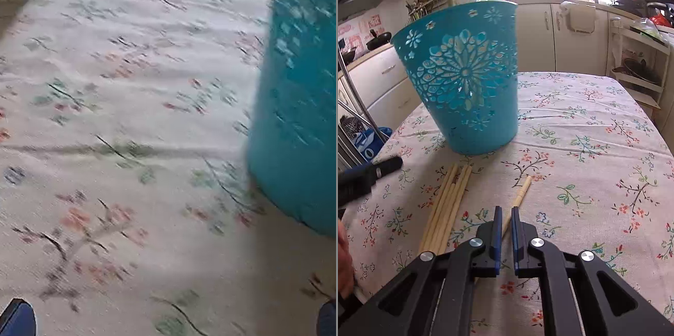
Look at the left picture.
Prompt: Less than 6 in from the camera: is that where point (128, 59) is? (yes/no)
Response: no

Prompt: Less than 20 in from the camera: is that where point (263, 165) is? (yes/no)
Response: yes

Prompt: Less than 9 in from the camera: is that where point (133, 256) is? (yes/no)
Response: yes

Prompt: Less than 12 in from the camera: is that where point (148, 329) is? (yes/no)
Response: yes

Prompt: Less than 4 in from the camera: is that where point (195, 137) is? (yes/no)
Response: no

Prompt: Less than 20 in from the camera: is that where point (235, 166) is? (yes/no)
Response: yes

